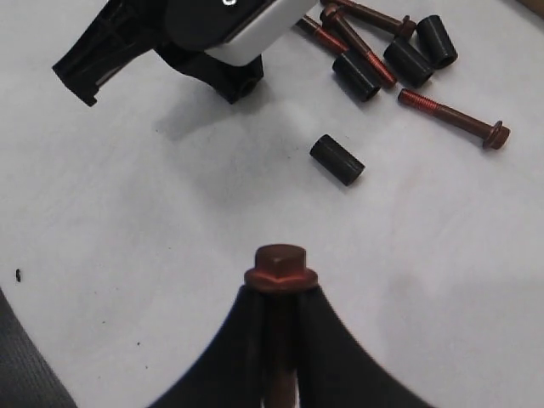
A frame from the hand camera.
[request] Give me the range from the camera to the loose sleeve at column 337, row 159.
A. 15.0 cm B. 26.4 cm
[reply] B. 26.4 cm
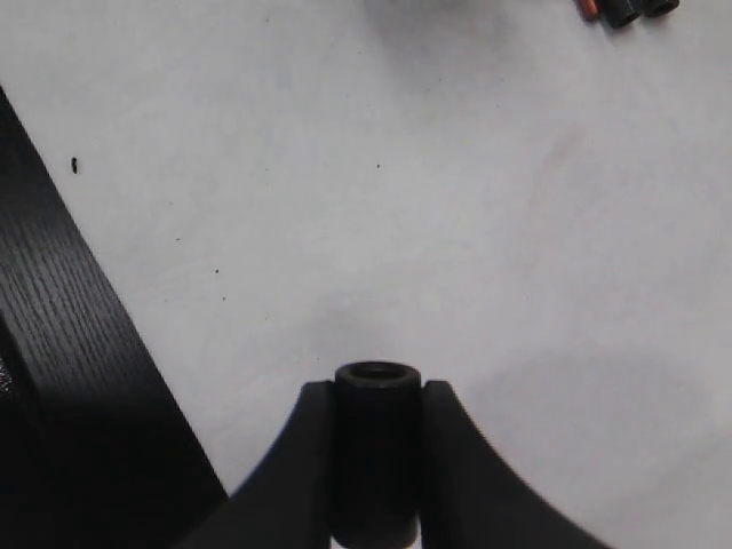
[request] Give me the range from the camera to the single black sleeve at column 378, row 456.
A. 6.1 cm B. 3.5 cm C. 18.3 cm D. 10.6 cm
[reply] D. 10.6 cm
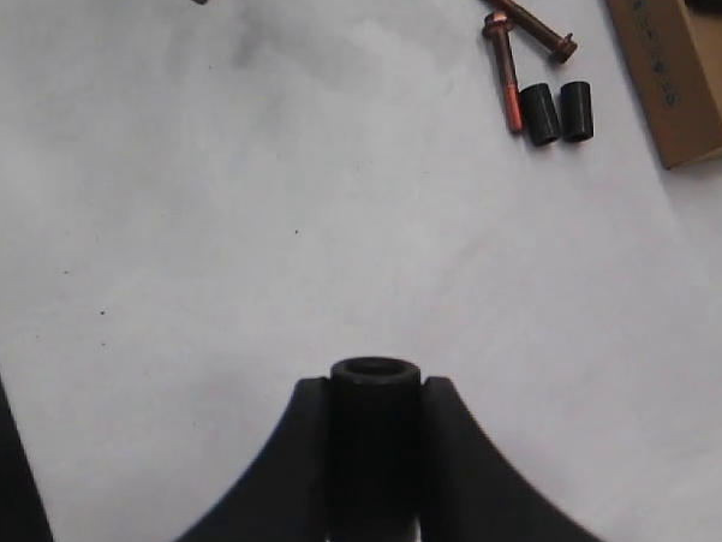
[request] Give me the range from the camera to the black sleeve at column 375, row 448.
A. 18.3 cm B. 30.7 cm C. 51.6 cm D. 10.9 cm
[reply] D. 10.9 cm
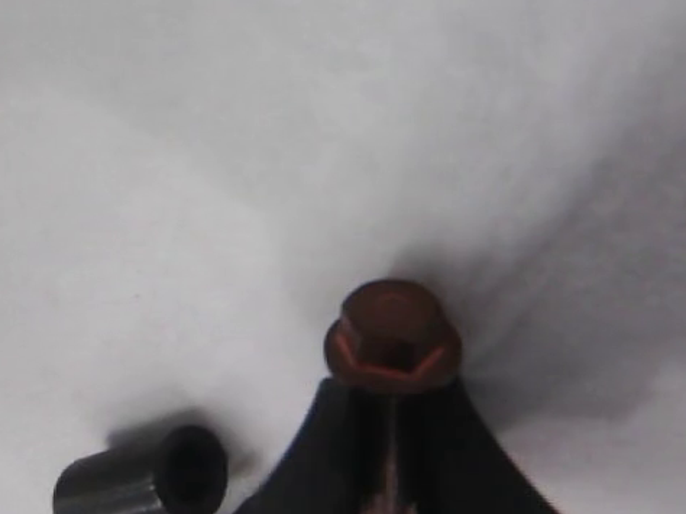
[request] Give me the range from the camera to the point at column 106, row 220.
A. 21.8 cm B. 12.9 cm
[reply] B. 12.9 cm
